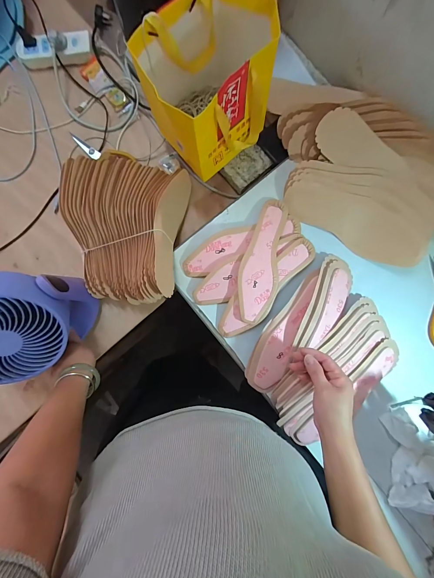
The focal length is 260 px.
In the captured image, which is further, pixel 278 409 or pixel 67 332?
pixel 278 409

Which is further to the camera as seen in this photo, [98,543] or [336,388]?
[336,388]

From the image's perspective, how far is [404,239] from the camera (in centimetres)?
50.2

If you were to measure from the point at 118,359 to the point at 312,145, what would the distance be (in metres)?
1.112

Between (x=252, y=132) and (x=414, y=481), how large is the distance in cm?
72.9

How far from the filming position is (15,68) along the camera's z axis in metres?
0.609

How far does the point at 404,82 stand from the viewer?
1.495 feet

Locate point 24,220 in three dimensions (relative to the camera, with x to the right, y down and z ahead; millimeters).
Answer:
(-443, -157, 609)

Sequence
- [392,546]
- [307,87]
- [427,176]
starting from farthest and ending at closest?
[307,87] → [427,176] → [392,546]

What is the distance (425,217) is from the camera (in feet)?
1.592

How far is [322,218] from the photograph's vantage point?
53.6cm

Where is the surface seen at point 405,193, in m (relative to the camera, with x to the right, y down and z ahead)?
(0.353, -0.179, 0.496)

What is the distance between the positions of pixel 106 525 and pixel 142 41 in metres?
0.596

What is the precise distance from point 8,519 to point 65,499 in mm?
87

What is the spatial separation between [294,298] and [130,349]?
0.942 meters

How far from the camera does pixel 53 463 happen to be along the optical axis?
12.02 inches

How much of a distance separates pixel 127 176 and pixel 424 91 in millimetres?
538

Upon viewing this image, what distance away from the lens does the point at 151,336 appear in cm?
125.4

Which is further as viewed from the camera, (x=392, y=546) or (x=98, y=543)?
(x=392, y=546)

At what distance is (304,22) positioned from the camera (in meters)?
0.538

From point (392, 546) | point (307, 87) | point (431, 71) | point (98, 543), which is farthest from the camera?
point (307, 87)

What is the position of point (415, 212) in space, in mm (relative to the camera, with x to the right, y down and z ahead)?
(368, -141, 490)

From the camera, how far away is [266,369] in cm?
51.1
